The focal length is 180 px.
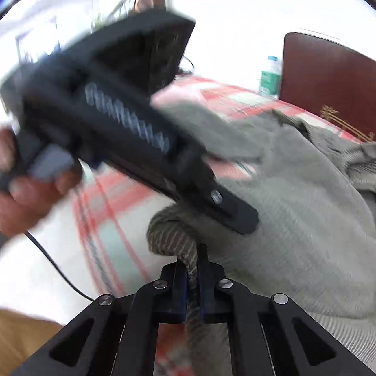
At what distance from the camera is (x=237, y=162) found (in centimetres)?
20.8

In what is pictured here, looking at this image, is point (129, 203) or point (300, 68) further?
point (300, 68)

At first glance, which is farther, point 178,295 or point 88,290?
point 88,290

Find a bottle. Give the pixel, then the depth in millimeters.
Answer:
(269, 75), 427 millimeters

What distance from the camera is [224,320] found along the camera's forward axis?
0.196 ft

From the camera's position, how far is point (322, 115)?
372 mm

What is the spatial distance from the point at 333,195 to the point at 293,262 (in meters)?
0.11

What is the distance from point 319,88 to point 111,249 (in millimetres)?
587

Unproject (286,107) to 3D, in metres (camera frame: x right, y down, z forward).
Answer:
(0.264, -0.223, 0.395)

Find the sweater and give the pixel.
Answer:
(293, 207)

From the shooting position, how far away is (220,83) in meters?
0.56

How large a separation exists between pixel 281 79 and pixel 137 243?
0.58 meters

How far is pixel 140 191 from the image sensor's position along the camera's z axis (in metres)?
0.21

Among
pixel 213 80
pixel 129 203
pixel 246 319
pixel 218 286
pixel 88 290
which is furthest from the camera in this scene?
pixel 213 80

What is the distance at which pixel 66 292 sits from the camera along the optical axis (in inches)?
4.95

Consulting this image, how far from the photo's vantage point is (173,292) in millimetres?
70

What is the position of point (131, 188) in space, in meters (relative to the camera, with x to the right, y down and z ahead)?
(-0.070, 0.000, 0.212)

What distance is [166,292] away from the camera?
0.227 ft
